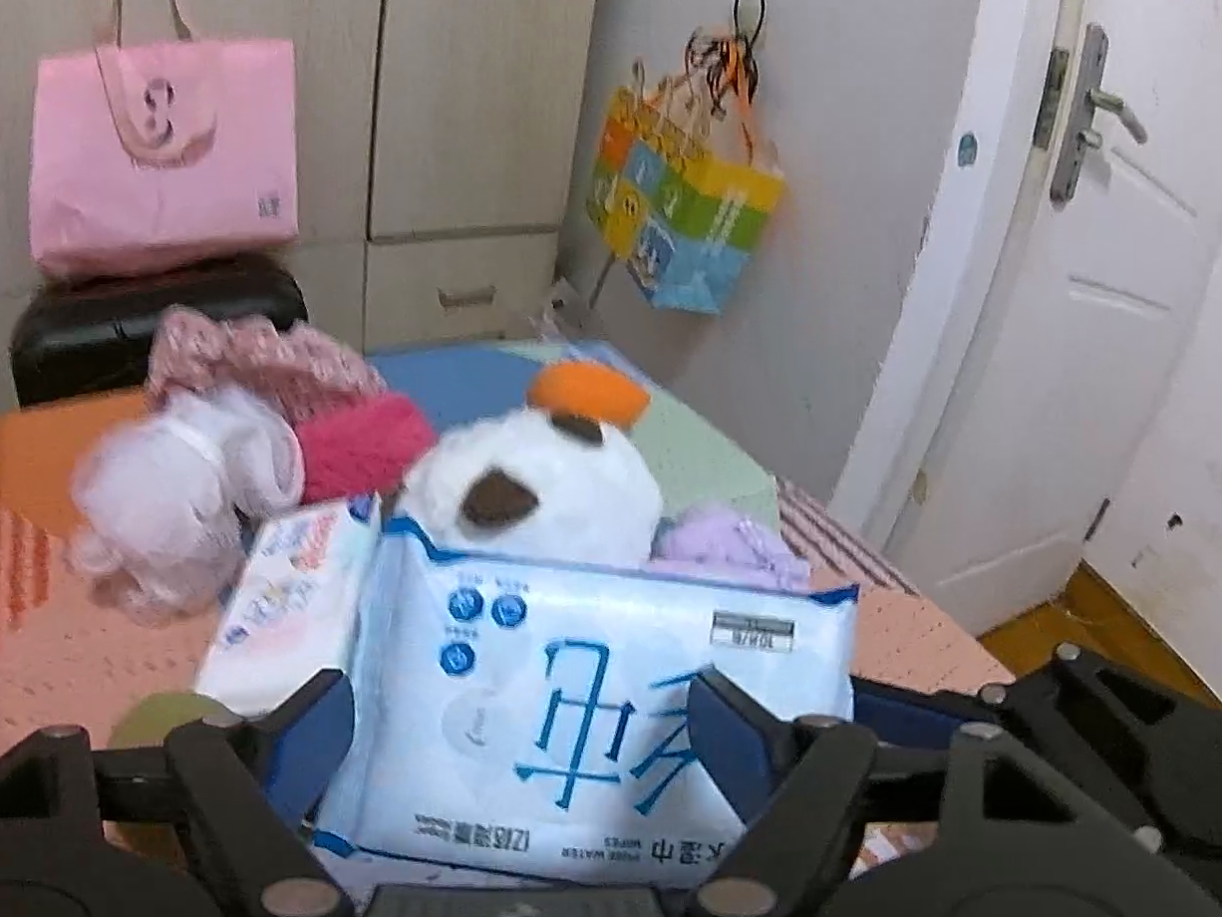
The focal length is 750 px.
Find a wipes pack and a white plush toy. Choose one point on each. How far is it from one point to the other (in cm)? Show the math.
Wipes pack: pixel (518, 693), depth ≈ 16.5 cm
White plush toy: pixel (541, 485), depth ≈ 19.6 cm
Difference across the image ≈ 4.8 cm
Depth difference = 19.6 - 16.5 = 3.1 cm
Straight-line distance = √(difference across the image² + depth difference²) = √(4.8² + 3.1²) = 5.7 cm
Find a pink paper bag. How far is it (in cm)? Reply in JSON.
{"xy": [164, 149], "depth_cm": 70.2}
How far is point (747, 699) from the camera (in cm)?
12.9
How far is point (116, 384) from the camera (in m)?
0.729
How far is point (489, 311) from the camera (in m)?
1.227
